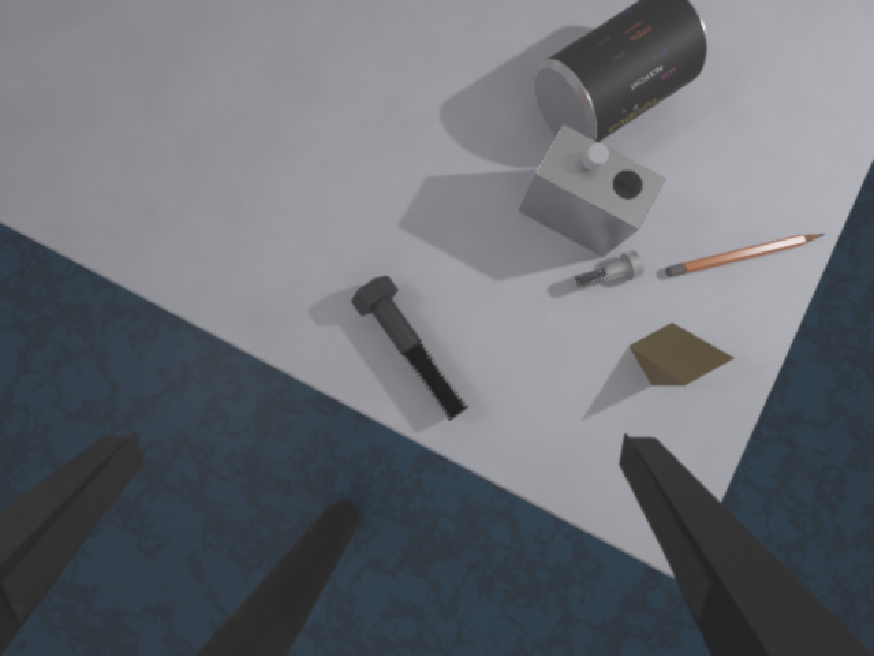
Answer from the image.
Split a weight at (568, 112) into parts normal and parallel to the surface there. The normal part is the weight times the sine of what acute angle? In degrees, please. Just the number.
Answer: 0
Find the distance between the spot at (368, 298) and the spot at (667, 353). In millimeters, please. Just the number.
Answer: 230
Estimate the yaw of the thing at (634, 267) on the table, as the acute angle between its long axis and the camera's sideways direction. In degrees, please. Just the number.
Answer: 18
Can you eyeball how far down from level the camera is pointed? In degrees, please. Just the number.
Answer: 84
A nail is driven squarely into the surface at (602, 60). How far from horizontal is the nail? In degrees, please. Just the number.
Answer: 87
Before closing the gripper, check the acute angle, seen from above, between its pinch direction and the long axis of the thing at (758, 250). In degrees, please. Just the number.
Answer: 14
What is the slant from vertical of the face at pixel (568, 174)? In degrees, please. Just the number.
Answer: 90
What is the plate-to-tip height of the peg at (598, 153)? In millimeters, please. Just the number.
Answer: 12
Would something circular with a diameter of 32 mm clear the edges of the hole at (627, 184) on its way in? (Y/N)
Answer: N
